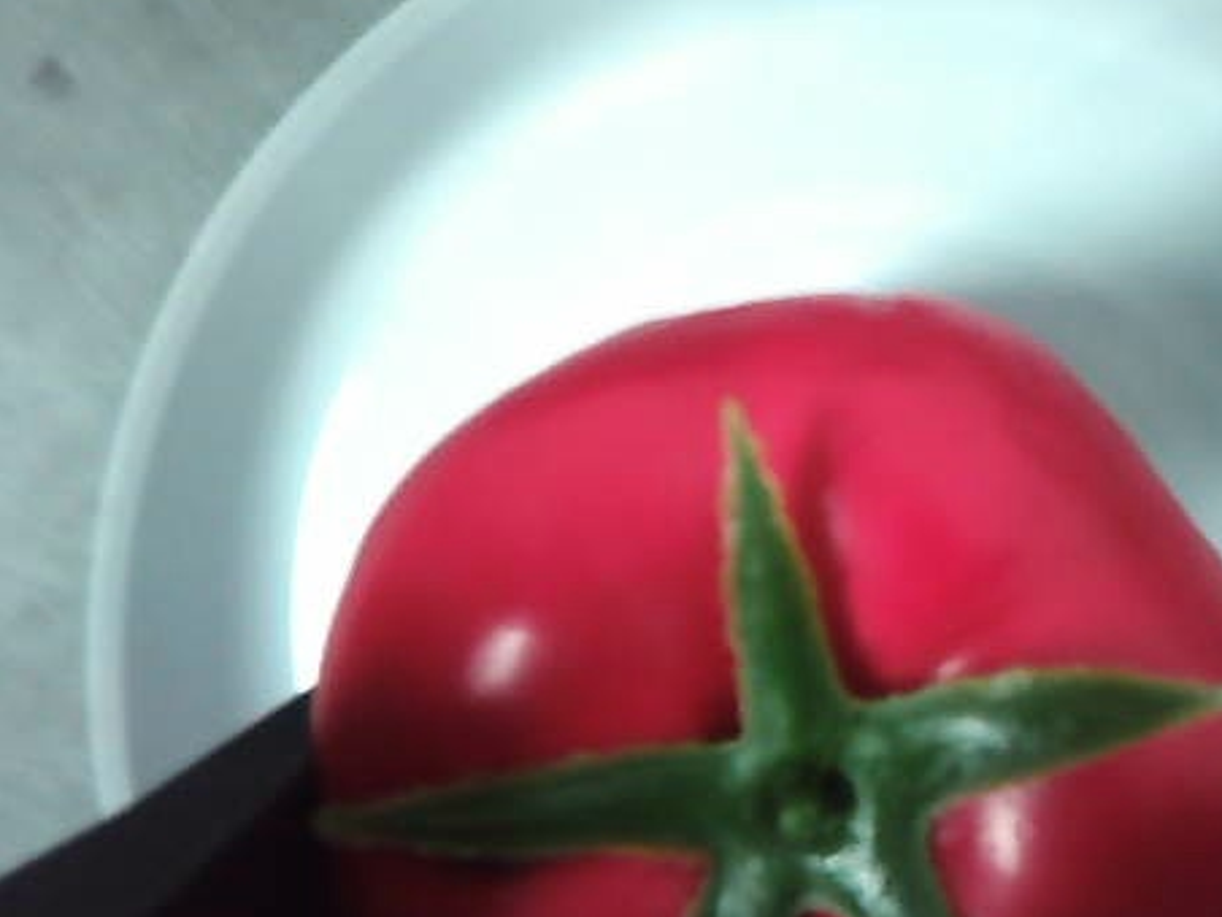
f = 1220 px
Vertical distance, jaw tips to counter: 3.4 cm
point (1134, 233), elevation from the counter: 0.0 cm
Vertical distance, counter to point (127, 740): 1.7 cm
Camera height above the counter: 15.6 cm
